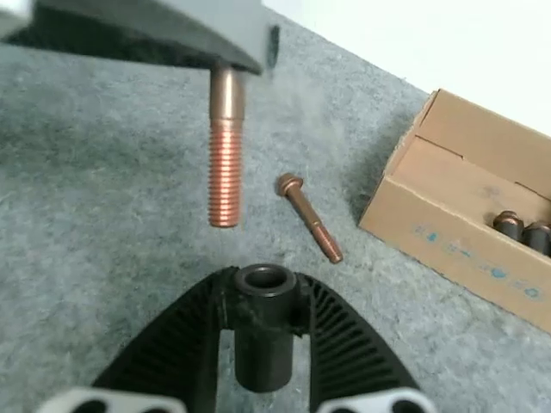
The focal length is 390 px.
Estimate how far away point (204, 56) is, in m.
0.093
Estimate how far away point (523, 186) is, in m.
0.354
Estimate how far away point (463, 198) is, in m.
0.326
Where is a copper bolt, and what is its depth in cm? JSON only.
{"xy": [289, 184], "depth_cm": 28.2}
